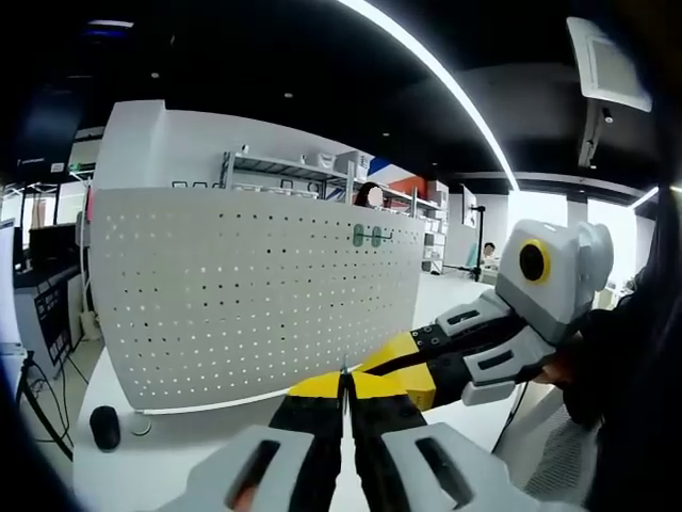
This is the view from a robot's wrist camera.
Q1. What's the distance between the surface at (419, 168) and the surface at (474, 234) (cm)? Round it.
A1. 195 cm

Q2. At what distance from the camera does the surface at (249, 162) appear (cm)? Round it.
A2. 211 cm

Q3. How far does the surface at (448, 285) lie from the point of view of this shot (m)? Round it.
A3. 1.57 m

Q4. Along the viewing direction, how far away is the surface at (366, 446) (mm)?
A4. 50 mm

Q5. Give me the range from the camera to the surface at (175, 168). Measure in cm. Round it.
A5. 187 cm

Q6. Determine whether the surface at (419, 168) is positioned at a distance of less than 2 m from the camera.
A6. No

